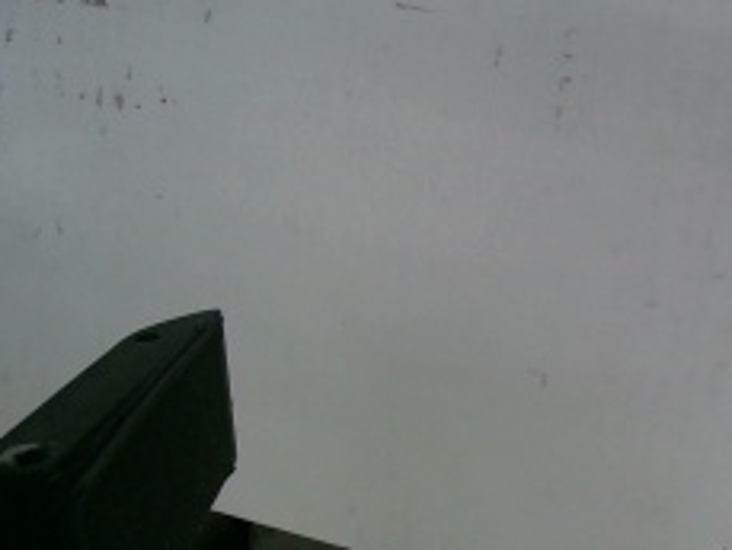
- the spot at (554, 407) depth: 27.9 centimeters.
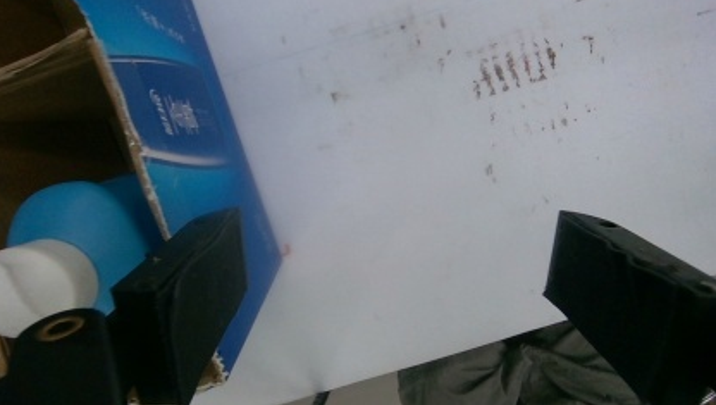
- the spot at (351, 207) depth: 32.1 centimeters.
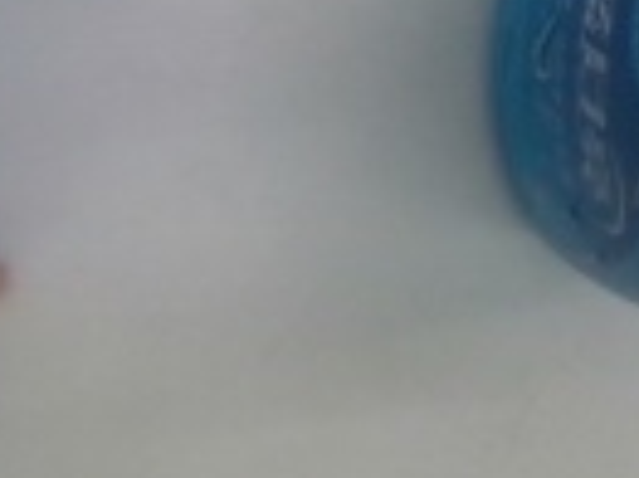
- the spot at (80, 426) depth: 28.4 centimeters.
